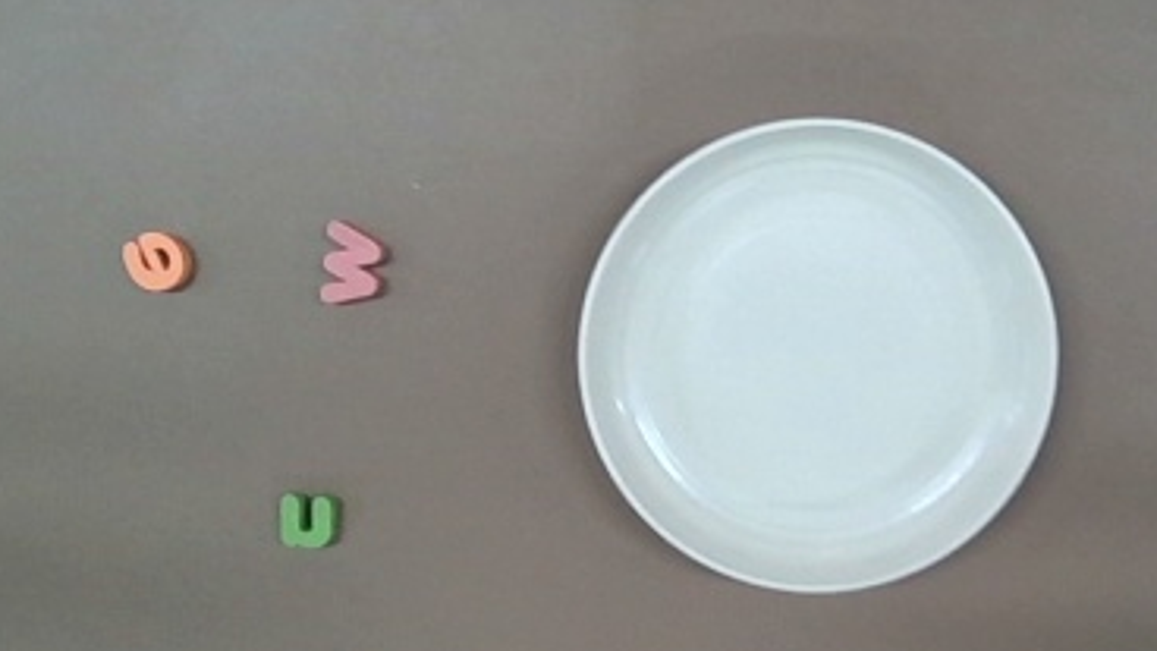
the beige plate near column 819, row 356_width: 20.1 cm
